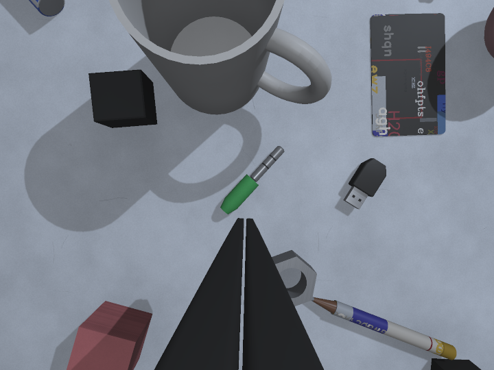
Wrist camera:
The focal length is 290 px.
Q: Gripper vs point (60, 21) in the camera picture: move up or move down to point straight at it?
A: Up.
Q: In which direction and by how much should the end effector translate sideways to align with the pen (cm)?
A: Right: 10.1 cm.
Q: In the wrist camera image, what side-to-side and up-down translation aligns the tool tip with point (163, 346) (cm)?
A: Left: 6.0 cm and down: 11.7 cm.
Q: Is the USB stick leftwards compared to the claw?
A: No.
